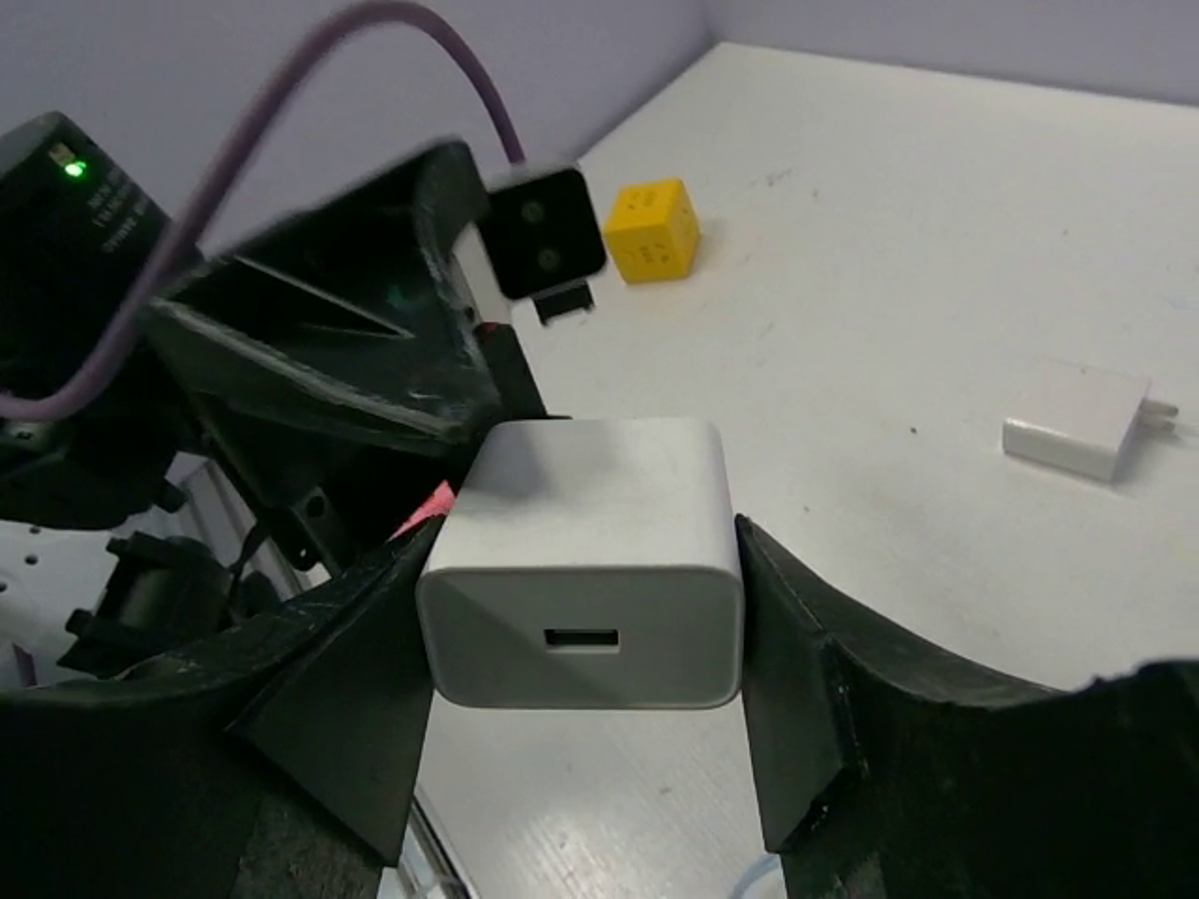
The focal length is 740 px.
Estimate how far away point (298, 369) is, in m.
0.14
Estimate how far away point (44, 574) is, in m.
0.39
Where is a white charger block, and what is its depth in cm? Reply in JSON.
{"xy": [581, 497], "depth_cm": 13.2}
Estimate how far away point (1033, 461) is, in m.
0.41
